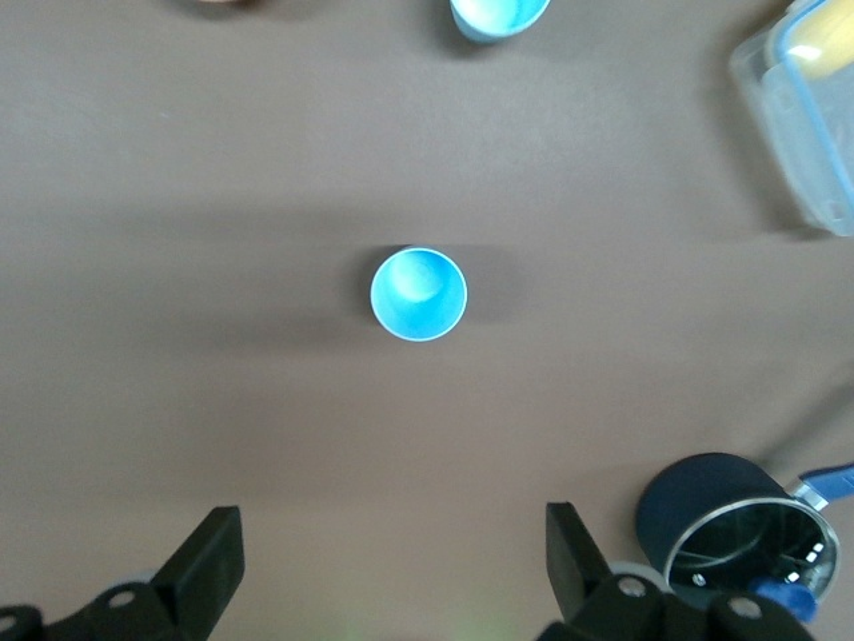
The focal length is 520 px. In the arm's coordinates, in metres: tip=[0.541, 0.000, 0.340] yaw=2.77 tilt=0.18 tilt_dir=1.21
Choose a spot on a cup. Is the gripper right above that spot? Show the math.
Cup: pixel (419, 293)
Going straight down, the gripper lands at: (414, 284)
Gap right in the picture ≈ 0.005 m
Gap up in the picture ≈ -0.009 m
Picture right, in the arm's axes = (cos(yaw), sin(yaw)) = (cos(2.77), sin(2.77)) = (-0.932, 0.363)
Picture up, in the arm's axes = (-sin(yaw), cos(yaw)) = (-0.363, -0.932)
Move = gap right × picture right + gap up × picture up = 0.005 × (-0.932, 0.363) + (-0.009) × (-0.363, -0.932) = (-0.001, 0.010) m
New position = tip + move = (0.541, 0.000) + (-0.001, 0.010) = (0.540, 0.010) m
Distance to move = √((-0.001)² + 0.010²) = 0.010 m
Lined up (within 0.02 m)? 0.010 < 0.02, so yes
